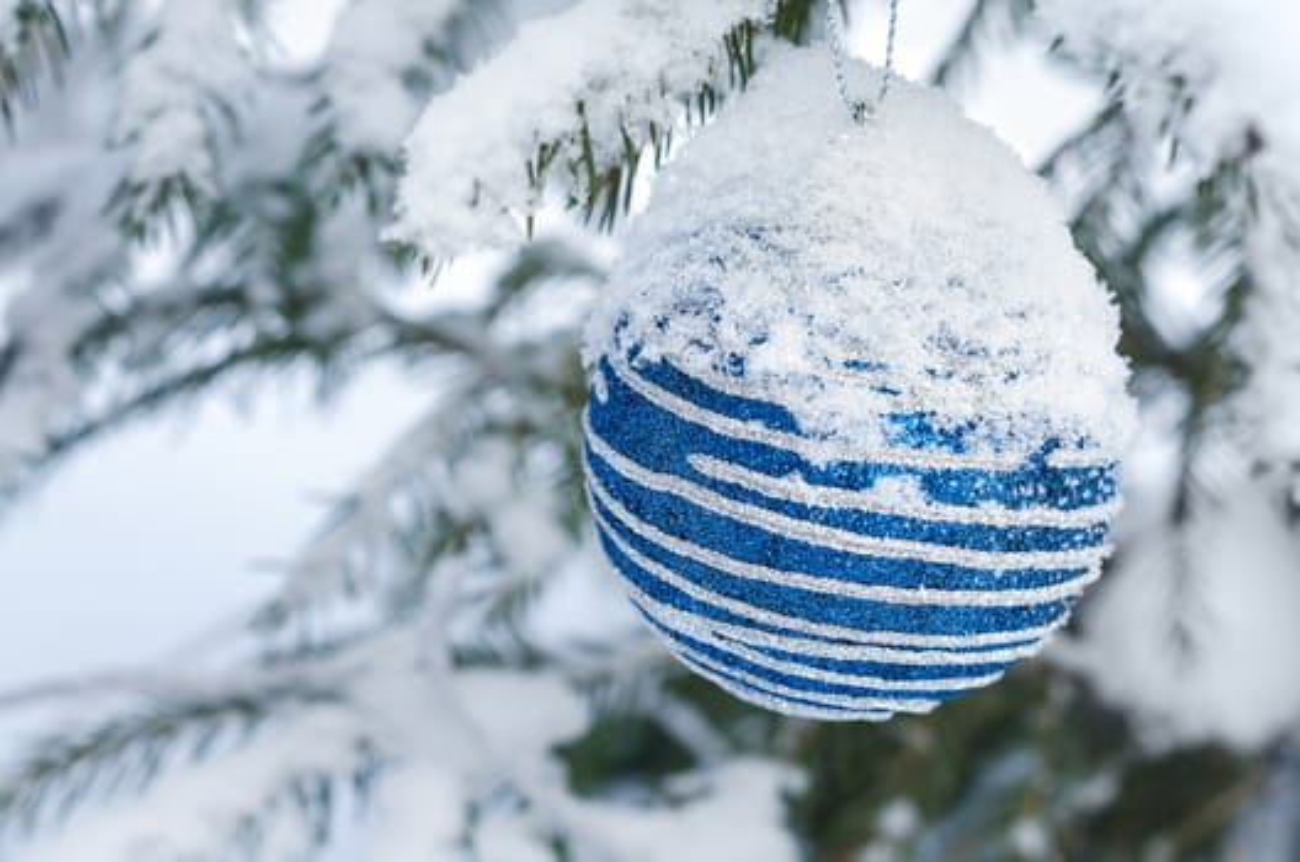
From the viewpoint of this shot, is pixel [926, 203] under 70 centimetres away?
yes

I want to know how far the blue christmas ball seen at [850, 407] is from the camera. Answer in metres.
0.284 metres

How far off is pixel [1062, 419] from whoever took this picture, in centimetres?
29.1 centimetres

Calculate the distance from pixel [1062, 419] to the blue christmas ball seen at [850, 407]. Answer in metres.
0.033 metres

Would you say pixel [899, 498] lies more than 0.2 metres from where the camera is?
yes

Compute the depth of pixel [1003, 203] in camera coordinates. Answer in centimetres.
29.6 centimetres

